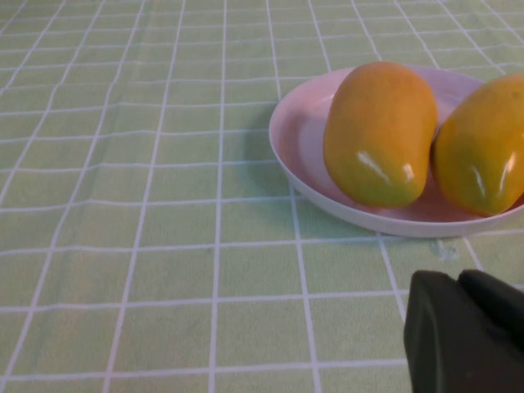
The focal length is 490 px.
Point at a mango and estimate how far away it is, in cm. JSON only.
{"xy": [381, 122], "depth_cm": 27.9}
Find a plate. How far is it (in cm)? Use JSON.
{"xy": [297, 122], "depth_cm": 37.4}
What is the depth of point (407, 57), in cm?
45.5
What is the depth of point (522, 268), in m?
0.268
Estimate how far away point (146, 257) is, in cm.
28.6
